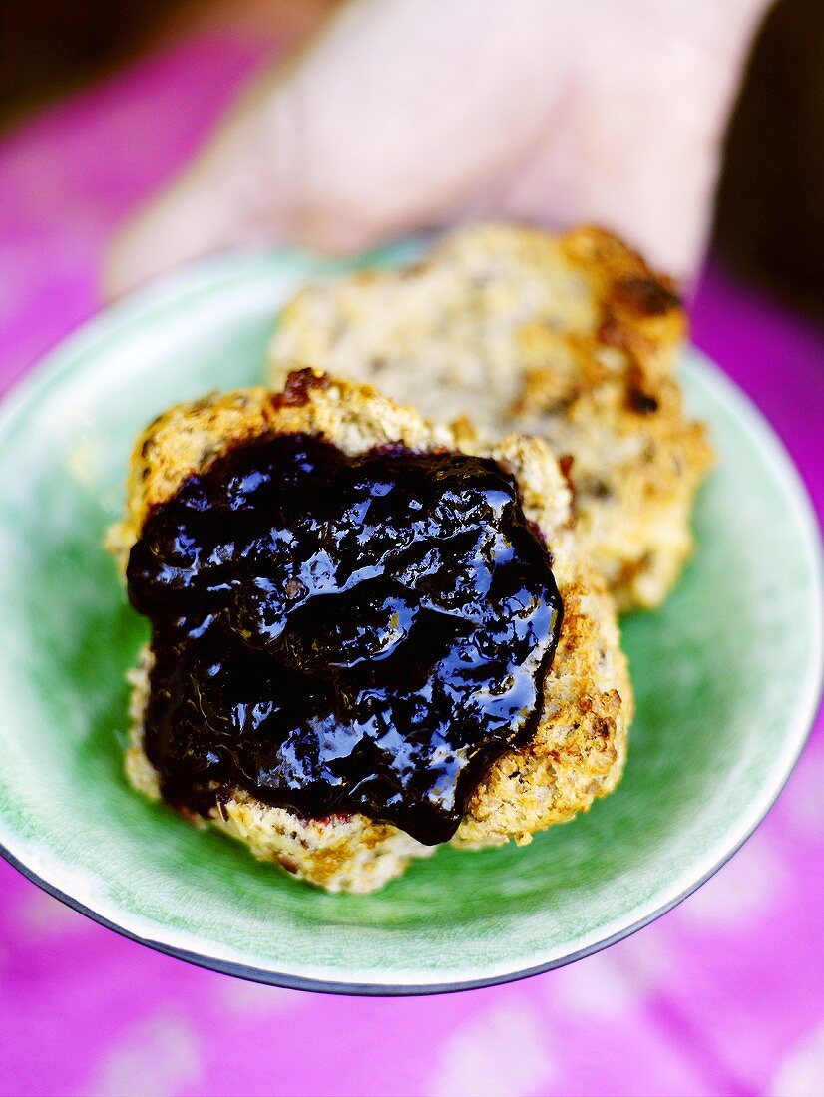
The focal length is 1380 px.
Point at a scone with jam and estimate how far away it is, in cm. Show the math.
Position in the image: (364, 633)
Endpoints: (136, 453), (584, 809)
Size in the image = sqrt((584 - 136)**2 + (809 - 453)**2) = 572 px
Physical size ~ 8.2 cm
Depth = focal length * physical size / size in the image = 1380 * 8.2 / 572 = 19.8 cm
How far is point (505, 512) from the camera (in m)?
0.20
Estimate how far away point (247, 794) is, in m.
0.20
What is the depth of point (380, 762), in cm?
19.1
